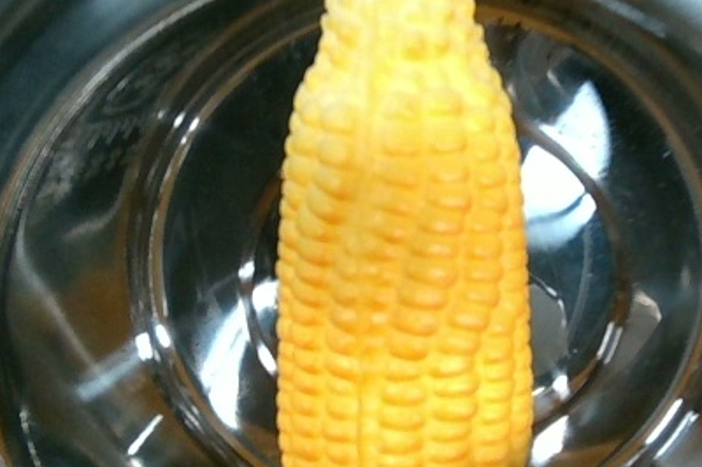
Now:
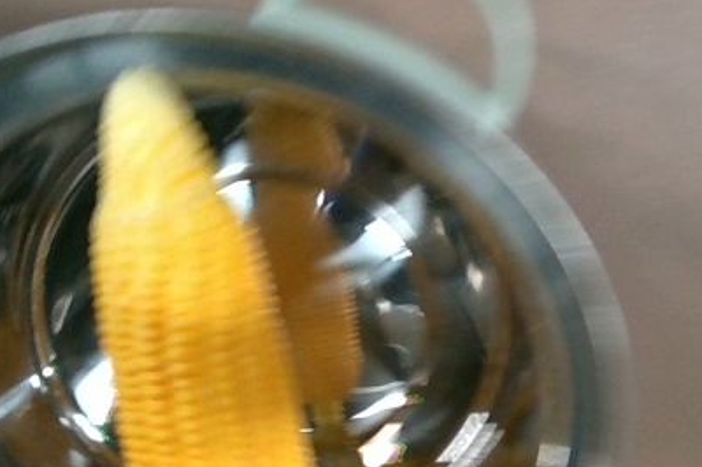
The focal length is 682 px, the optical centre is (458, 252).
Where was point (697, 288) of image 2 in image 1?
out of view
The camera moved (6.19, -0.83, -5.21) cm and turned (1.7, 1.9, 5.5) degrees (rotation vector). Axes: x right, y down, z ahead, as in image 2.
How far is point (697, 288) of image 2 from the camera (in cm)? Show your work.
Match in image 1: out of view, so can't triangulate
Depth by eye: about 33.6 cm
